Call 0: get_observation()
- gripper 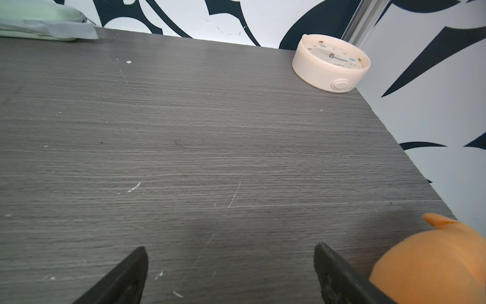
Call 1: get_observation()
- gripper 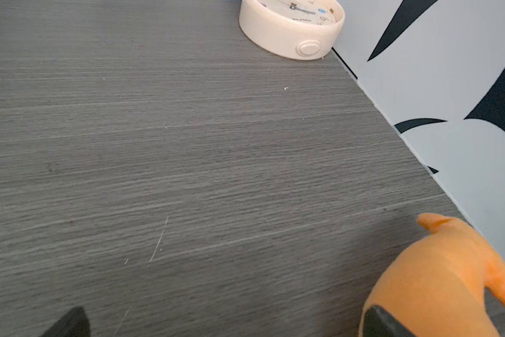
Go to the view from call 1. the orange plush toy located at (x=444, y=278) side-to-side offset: 9.2 cm to the right
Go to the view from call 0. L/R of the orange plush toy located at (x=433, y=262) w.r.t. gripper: right
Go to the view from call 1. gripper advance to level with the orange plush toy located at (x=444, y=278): 2.4 cm
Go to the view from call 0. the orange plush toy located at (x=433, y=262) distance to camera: 9.9 cm
